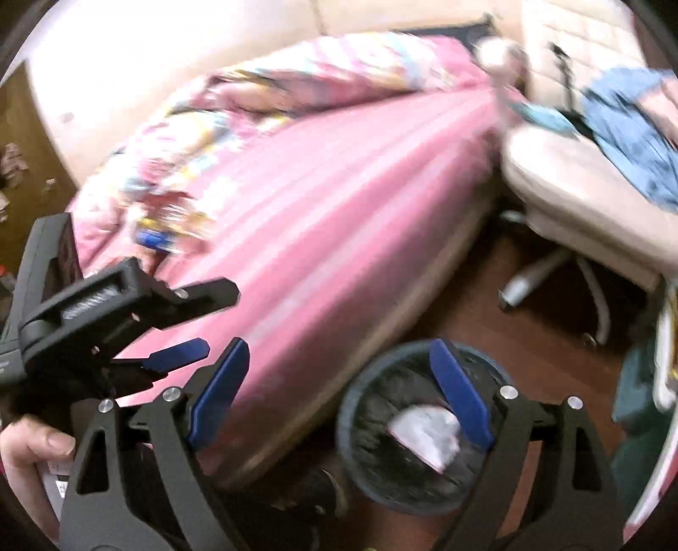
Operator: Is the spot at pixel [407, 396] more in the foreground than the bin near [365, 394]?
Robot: nope
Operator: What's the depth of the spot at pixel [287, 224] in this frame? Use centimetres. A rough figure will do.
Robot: 36 centimetres
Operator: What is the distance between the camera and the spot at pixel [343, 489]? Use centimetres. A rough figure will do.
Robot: 48 centimetres
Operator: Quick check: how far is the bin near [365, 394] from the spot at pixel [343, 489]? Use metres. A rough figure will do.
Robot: 0.36 metres
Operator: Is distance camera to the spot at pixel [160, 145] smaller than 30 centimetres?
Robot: nope
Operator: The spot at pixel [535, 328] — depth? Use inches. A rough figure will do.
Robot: 23 inches
